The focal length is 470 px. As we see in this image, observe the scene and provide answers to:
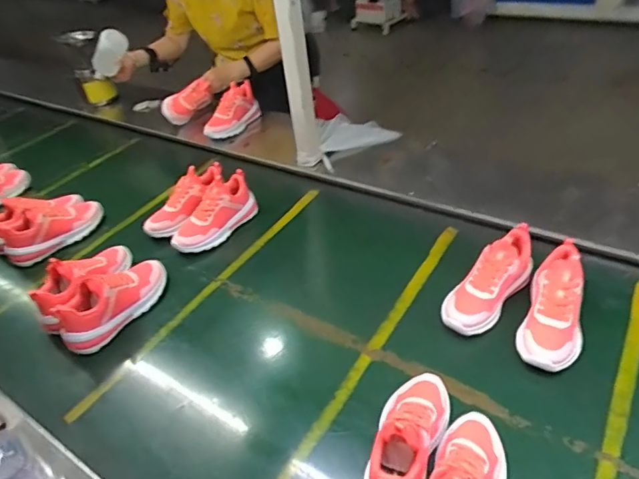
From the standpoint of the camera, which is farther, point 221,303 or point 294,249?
point 294,249

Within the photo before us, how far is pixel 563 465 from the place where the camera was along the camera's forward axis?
2.016 ft

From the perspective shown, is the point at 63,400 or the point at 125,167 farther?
the point at 125,167

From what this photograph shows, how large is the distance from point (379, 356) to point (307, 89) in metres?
0.65

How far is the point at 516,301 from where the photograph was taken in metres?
0.81

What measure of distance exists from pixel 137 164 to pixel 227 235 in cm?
59.9

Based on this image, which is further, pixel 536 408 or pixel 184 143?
pixel 184 143

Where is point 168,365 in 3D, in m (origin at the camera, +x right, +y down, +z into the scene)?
(-0.269, 0.225, 0.844)

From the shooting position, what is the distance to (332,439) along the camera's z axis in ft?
2.20

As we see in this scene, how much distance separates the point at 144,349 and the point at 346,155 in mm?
688

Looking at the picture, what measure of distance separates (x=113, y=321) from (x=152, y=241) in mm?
258

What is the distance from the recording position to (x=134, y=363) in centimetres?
82.0

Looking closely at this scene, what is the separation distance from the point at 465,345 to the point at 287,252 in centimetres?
42.1

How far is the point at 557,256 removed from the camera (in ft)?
2.52

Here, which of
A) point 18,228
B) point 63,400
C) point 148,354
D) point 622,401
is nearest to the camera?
point 622,401

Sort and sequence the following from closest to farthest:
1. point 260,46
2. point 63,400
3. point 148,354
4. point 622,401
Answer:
point 622,401, point 63,400, point 148,354, point 260,46

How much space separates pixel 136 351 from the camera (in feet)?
2.69

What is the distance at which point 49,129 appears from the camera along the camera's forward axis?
1621 mm

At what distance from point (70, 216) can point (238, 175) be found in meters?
0.38

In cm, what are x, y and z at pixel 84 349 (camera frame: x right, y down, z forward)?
(-40.1, 18.9, 80.9)

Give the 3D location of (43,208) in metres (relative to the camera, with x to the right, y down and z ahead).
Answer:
(-0.603, -0.068, 1.036)

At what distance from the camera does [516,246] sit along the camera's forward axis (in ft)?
2.67

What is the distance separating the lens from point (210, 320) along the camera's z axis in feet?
2.89
